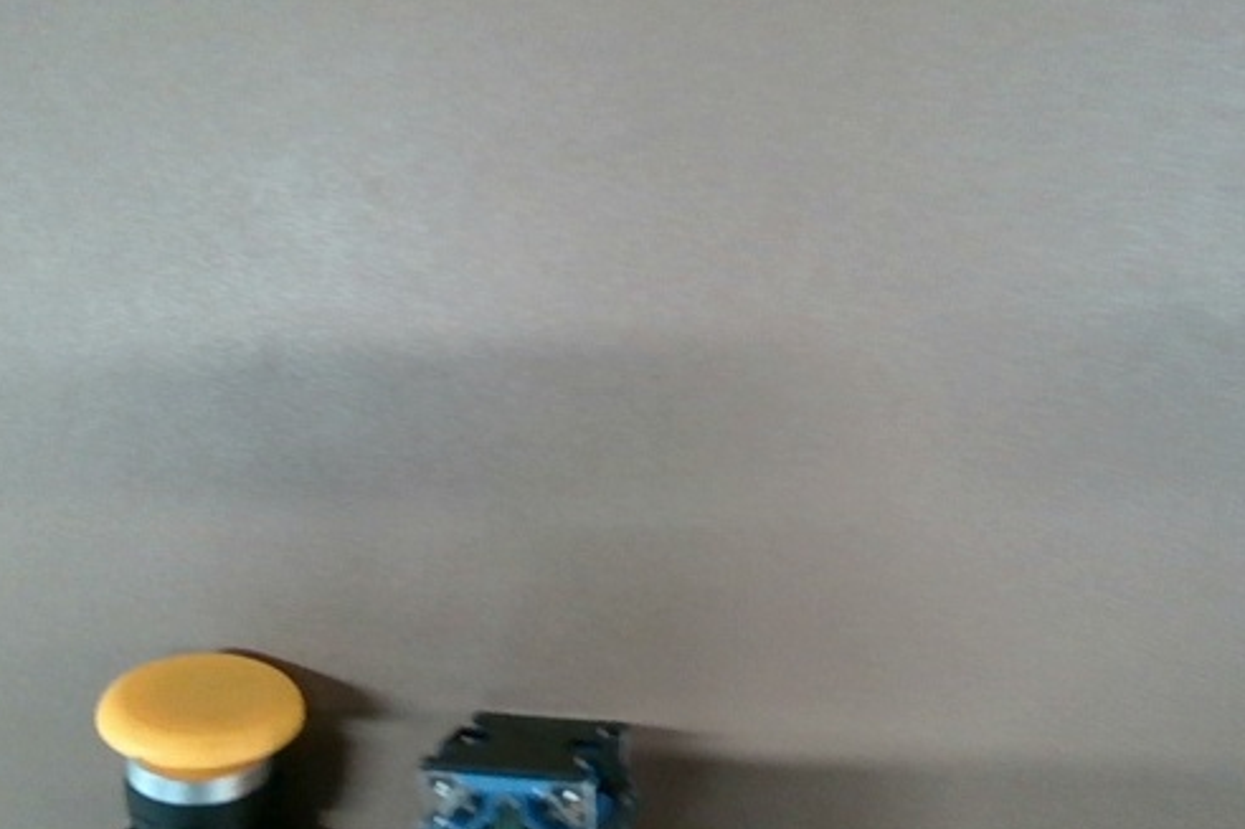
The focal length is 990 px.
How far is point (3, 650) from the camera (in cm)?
23.2
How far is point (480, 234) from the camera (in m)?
0.182
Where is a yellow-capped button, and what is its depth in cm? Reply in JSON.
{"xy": [204, 713], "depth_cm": 19.4}
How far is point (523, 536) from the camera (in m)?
0.194
